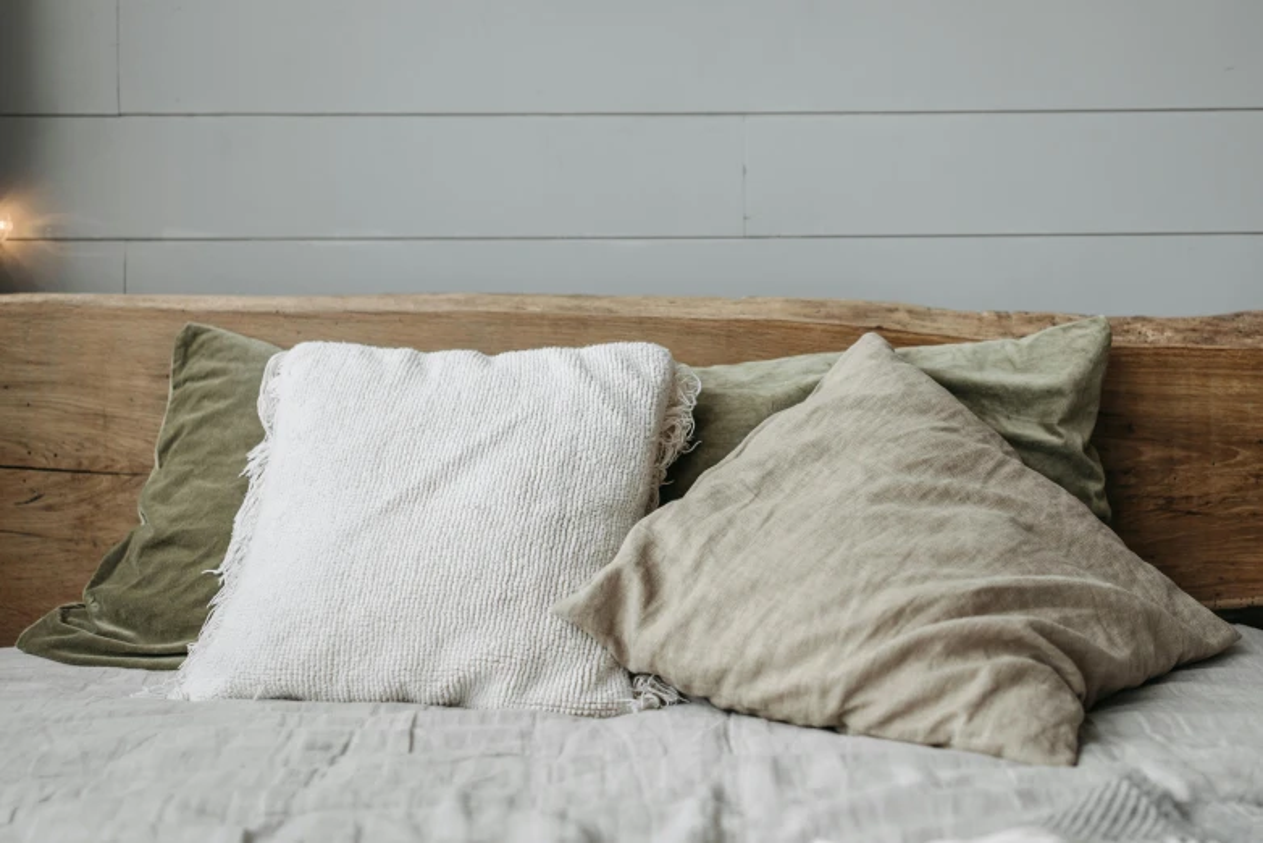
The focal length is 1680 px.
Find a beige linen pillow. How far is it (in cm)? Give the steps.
Pixel: (893, 582)
Opposite edges: (627, 543), (1233, 630)
Size in the image = √((1233 − 627)² + (630 − 543)²) = 612 px
Real size ≈ 56.0 cm
Depth = focal length × real size ÷ size in the image = 1680 × 56.0 ÷ 612 = 153.7 cm
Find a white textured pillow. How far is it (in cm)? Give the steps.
Pixel: (438, 527)
Opposite edges: (172, 692), (695, 391)
Size in the image = √((695 − 172)² + (692 − 391)²) = 603 px
Real size ≈ 59.0 cm
Depth = focal length × real size ÷ size in the image = 1680 × 59.0 ÷ 603 = 164.4 cm
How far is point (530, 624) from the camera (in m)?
1.59
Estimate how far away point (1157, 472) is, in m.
1.93
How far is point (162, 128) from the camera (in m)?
2.14
